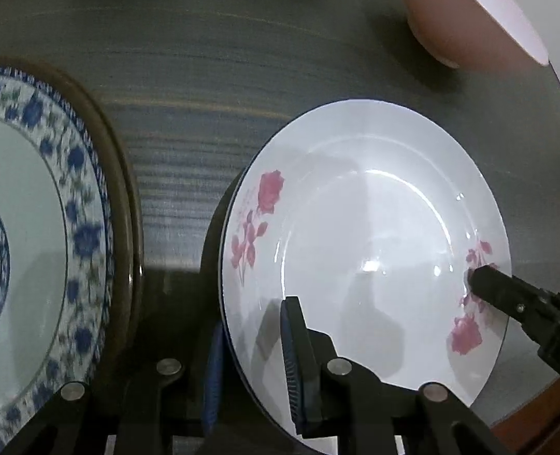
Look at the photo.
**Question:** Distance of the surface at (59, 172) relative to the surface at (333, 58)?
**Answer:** 16.5 cm

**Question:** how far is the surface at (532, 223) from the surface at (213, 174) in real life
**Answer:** 26.8 cm

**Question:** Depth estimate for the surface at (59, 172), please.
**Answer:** 10.1 cm

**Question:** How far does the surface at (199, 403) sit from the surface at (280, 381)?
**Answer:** 4.7 cm

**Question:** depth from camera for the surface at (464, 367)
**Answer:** 14.7 cm

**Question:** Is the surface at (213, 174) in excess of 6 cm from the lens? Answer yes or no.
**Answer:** Yes

